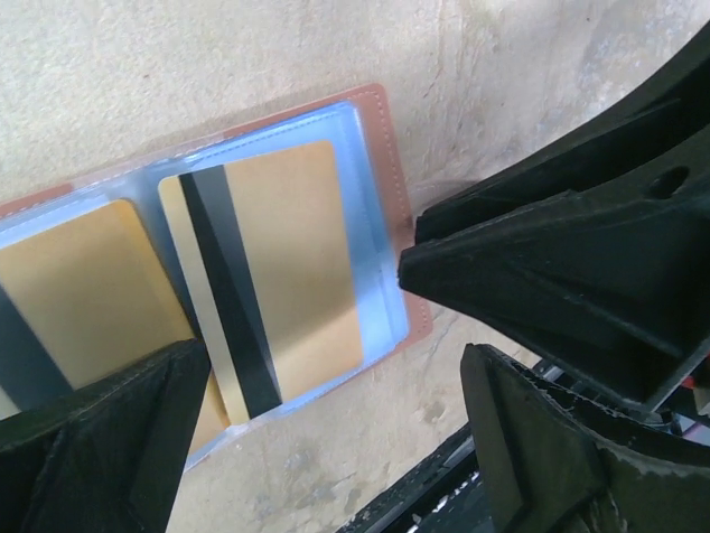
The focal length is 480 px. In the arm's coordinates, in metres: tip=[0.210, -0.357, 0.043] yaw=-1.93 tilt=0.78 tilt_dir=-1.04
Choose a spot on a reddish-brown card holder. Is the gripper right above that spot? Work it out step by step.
Reddish-brown card holder: pixel (384, 124)
Going straight down, the gripper lands at: (294, 324)
Offset right in the image ≈ 0.040 m
Offset up in the image ≈ 0.069 m
Image right, in the arm's axes = (cos(yaw), sin(yaw)) = (cos(-1.93), sin(-1.93)) = (-0.352, -0.936)
Image up, in the arm's axes = (-sin(yaw), cos(yaw)) = (0.936, -0.352)
Move = offset right * image right + offset up * image up = 0.040 * (-0.352, -0.936) + 0.069 * (0.936, -0.352) = (0.051, -0.062) m
Target = tip + move = (0.210, -0.357) + (0.051, -0.062) = (0.261, -0.419) m
Distance to move = sqrt(0.051^2 + (-0.062)^2) = 0.080 m
Lined up (within 0.02 m)? 0.080 >= 0.02, so no
